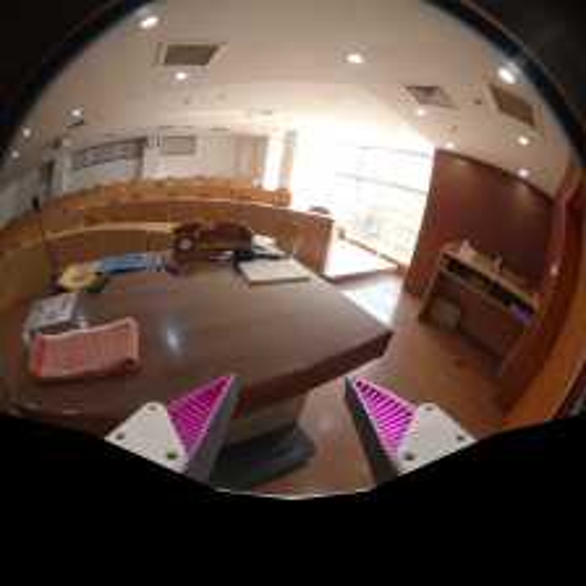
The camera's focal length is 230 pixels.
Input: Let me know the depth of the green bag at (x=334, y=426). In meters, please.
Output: This image doesn't seem to have a green bag in it.
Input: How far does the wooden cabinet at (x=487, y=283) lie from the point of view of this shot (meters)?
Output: 2.26 meters
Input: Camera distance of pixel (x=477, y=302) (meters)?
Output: 2.65 meters
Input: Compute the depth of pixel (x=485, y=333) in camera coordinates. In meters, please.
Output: 2.56 meters
